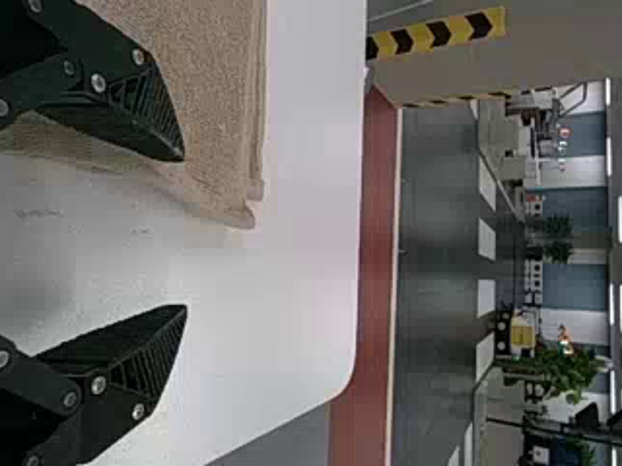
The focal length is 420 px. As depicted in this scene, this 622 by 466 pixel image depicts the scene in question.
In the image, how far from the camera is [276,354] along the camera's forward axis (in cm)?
32.4

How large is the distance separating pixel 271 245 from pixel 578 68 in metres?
2.527

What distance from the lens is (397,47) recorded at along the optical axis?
2.144m

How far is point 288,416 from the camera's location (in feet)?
1.104

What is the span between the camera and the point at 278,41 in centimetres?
33.2

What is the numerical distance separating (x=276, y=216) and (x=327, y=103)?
0.138 m

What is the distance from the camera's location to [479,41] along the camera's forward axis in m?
2.000

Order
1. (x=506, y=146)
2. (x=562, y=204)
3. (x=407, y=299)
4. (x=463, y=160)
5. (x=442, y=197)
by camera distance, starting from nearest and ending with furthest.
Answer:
1. (x=407, y=299)
2. (x=442, y=197)
3. (x=463, y=160)
4. (x=506, y=146)
5. (x=562, y=204)

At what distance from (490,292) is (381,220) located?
5.505 m

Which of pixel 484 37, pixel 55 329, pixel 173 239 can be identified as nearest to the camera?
pixel 55 329

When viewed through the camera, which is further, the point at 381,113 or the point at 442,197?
the point at 442,197

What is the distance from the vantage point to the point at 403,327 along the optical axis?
3.122 meters

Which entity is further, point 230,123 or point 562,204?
point 562,204

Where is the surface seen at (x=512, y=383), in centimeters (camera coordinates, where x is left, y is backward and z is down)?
(-397.5, -805.6, 297.9)

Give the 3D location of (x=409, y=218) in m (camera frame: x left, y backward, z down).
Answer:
(-0.770, -3.260, -0.114)

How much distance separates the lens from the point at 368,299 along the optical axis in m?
2.532

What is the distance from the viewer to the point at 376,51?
7.246ft

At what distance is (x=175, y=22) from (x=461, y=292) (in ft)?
17.351

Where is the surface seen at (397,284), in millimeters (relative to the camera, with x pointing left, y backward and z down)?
(-631, -3035, 374)

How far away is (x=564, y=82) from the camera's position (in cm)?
231.7

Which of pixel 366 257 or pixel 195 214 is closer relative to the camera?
pixel 195 214

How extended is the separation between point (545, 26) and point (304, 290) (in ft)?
6.806

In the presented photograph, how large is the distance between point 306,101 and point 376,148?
2.346 metres
